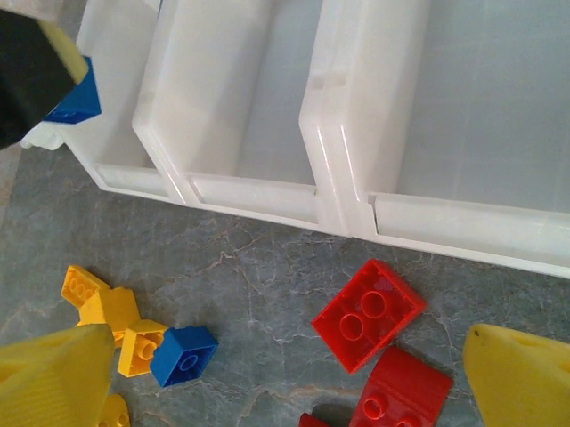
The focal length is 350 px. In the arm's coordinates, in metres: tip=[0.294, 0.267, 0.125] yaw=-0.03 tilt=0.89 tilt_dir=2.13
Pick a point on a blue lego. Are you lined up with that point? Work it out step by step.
Blue lego: at (185, 354)
Going straight down, the gripper lands at: (394, 323)
Gap right in the picture: about -0.139 m
Gap up in the picture: about -0.024 m
Picture right, in the arm's axes = (cos(yaw), sin(yaw)) = (cos(-0.03), sin(-0.03)) = (1.000, -0.030)
Picture up, in the arm's axes = (-sin(yaw), cos(yaw)) = (0.030, 1.000)
Move = gap right * picture right + gap up * picture up = -0.139 * (1.000, -0.030) + (-0.024) * (0.030, 1.000) = (-0.140, -0.020) m
Goal = tip + move = (0.294, 0.267) + (-0.140, -0.020) = (0.154, 0.247) m
Distance to move = sqrt((-0.140)^2 + (-0.020)^2) = 0.141 m
Lined up (within 0.02 m)? 0.141 >= 0.02, so no
